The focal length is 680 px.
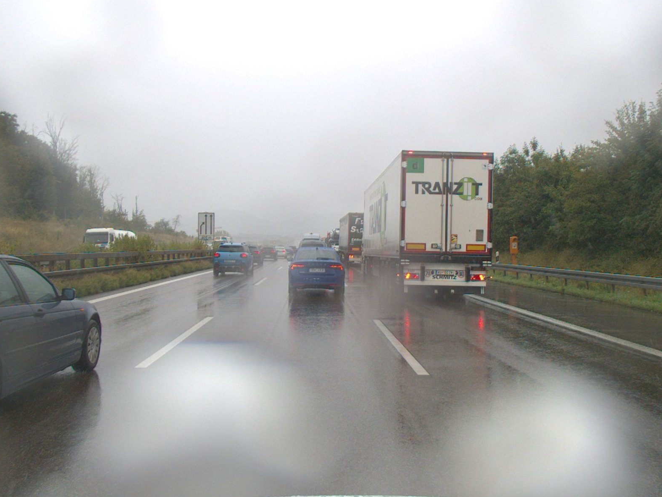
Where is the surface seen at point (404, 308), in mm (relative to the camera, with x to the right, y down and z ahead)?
(2032, 1586, 18921)

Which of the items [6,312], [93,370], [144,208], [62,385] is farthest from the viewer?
[144,208]

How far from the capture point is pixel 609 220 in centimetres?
2986

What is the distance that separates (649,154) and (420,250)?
1228 centimetres

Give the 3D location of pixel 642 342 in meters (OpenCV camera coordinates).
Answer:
(5.03, 1.45, 11.07)

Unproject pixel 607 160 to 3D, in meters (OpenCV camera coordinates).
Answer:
(13.07, -3.97, 32.29)

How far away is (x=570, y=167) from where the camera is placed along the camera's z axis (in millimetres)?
36524

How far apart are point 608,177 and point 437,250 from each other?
51.7 ft

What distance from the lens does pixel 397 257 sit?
18929 mm

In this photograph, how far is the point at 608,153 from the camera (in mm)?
31758

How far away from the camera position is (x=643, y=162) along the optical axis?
2626 centimetres

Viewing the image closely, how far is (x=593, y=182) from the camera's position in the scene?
31.7 metres

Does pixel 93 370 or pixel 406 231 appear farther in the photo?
pixel 406 231

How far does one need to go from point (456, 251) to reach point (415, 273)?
129 centimetres

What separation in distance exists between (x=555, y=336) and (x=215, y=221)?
37.6 metres

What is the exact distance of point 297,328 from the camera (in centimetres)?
2017

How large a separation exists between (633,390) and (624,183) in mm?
24623

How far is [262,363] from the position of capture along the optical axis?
880 cm

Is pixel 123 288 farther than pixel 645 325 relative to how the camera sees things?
Yes

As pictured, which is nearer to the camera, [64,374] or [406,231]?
[64,374]

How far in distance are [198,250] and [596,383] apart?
47.0 m

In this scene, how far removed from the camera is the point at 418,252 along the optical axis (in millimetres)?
18940

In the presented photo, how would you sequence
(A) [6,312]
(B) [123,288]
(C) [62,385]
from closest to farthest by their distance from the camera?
(A) [6,312] → (C) [62,385] → (B) [123,288]
